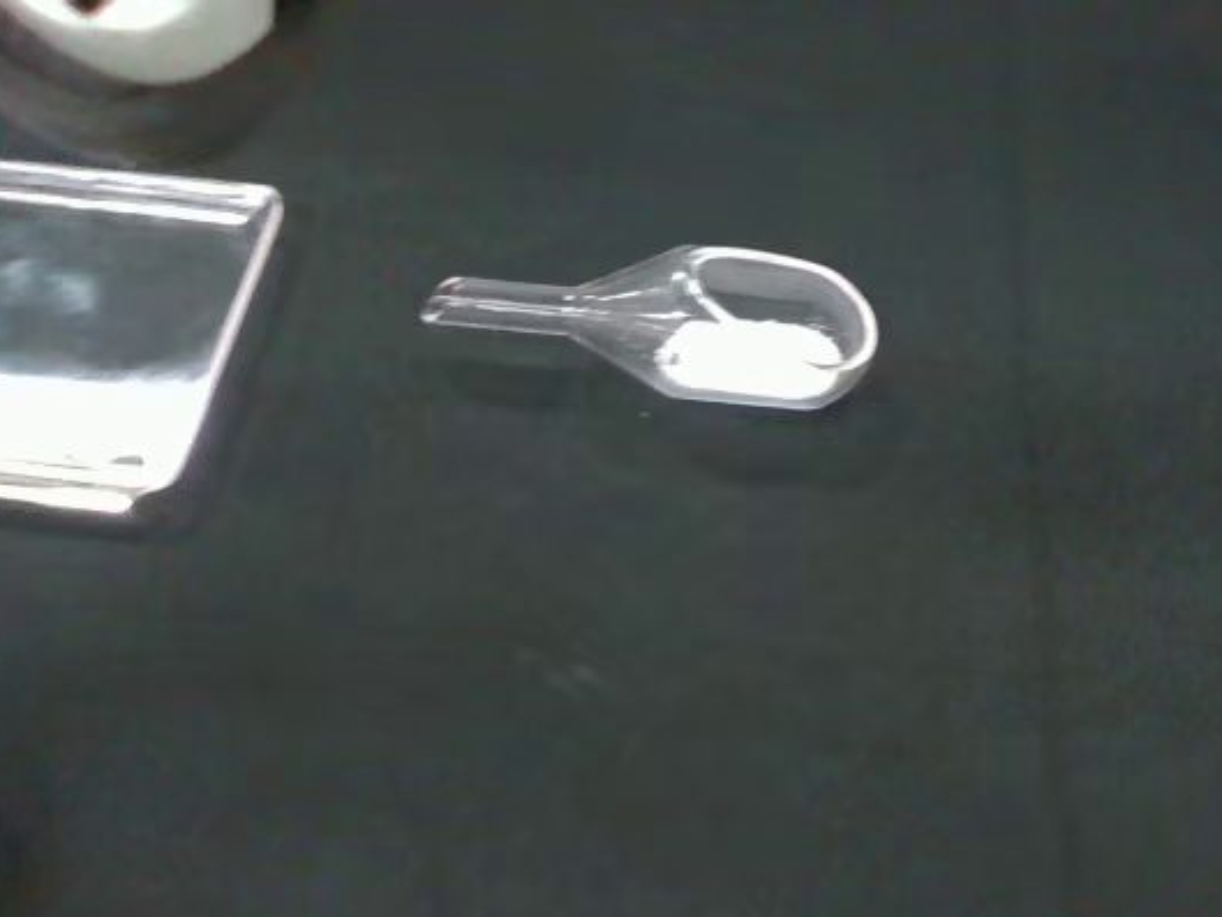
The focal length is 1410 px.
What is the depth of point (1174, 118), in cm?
39.5
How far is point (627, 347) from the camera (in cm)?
34.1
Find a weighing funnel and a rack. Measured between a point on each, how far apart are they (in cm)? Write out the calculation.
Weighing funnel: pixel (724, 345), depth ≈ 33.7 cm
Rack: pixel (77, 349), depth ≈ 34.5 cm
Gap across the image ≈ 15.6 cm
Depth gap = 34.5 - 33.7 = 0.8 cm
Total distance = √(gap across the image² + depth gap²) = √(15.6² + 0.8²) = 15.6 cm
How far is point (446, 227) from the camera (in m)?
0.370
